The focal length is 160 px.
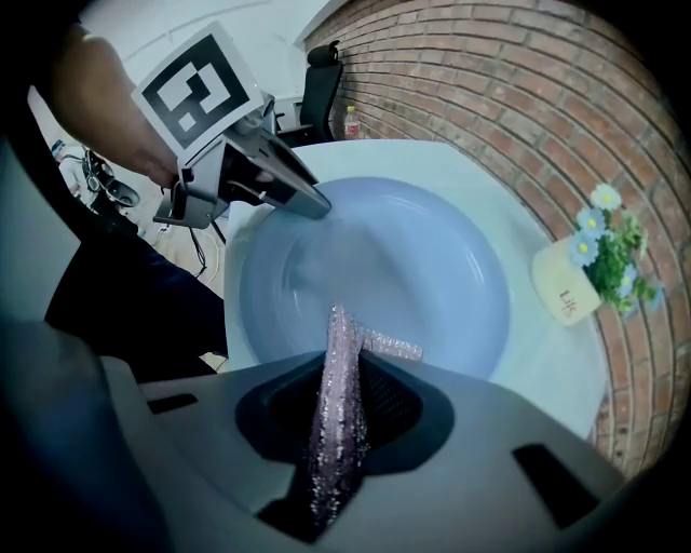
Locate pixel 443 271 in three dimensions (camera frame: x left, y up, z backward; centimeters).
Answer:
(-9.9, 0.1, -15.8)

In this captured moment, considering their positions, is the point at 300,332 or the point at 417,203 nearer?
the point at 300,332

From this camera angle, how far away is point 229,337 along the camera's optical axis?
12.4 centimetres

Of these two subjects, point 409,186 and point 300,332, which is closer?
point 300,332

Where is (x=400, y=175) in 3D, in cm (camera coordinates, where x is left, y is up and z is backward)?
(-9.1, 17.1, -25.7)

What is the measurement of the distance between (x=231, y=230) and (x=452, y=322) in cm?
27.2

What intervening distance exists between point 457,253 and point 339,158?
0.270 metres

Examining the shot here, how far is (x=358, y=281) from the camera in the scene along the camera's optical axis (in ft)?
0.504

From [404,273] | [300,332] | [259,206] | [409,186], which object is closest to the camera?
[300,332]

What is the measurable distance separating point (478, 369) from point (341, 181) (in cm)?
22.9

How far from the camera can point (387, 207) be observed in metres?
0.196

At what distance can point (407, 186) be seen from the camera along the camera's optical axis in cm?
18.6

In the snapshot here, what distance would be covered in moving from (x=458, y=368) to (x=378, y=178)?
0.216m

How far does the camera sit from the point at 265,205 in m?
0.207

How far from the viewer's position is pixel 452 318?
0.436ft

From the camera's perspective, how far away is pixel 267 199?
0.128 m

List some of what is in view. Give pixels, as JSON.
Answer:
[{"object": "glittery scrubber", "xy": [332, 432]}]

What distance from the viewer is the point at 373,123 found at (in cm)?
68.3
